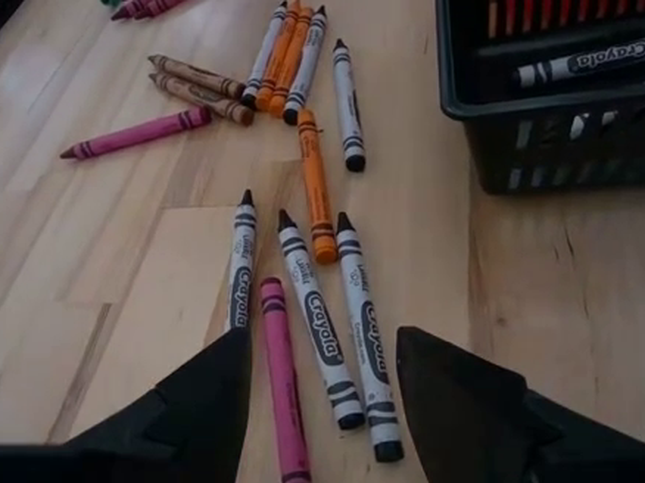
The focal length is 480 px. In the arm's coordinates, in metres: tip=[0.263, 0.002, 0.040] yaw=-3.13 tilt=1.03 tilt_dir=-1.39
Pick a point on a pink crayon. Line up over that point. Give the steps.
Pink crayon: pixel (286, 398)
Spot straight below the gripper: (361, 417)
Offset right in the picture ≈ -0.024 m
Offset up in the picture ≈ 0.009 m
Picture right, in the arm's axes = (cos(yaw), sin(yaw)) = (cos(-3.13), sin(-3.13)) = (-1.000, -0.012)
Picture up, in the arm's axes = (-sin(yaw), cos(yaw)) = (0.012, -1.000)
Move = offset right * picture right + offset up * picture up = -0.024 * (-1.000, -0.012) + 0.009 * (0.012, -1.000) = (0.024, -0.009) m
Target = tip + move = (0.263, 0.002) + (0.024, -0.009) = (0.287, -0.007) m
Length of the move = sqrt(0.024^2 + (-0.009)^2) = 0.026 m
Already lined up (within 0.02 m)? 0.026 >= 0.02, so no
